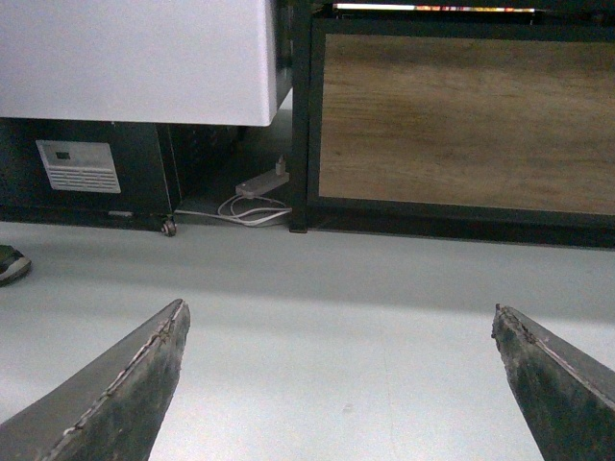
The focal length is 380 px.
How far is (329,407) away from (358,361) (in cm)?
11.1

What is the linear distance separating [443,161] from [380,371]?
1.765 feet

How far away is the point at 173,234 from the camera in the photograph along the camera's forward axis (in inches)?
41.77

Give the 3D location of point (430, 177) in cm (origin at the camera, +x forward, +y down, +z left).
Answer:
(97.3, -14.5, -31.3)

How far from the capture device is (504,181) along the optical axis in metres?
0.959

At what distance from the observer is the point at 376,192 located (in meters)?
1.010

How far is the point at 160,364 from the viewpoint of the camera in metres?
0.083

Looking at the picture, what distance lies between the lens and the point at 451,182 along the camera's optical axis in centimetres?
97.7

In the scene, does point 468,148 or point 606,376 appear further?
point 468,148

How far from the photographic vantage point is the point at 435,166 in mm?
956

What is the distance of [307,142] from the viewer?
95.4cm

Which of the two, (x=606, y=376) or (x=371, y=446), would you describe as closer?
(x=606, y=376)

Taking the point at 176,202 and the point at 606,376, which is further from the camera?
the point at 176,202

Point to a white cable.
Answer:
(252, 206)

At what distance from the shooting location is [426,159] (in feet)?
3.115

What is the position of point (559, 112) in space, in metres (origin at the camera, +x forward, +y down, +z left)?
(0.863, -0.276, -0.576)

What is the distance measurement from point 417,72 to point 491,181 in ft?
1.106
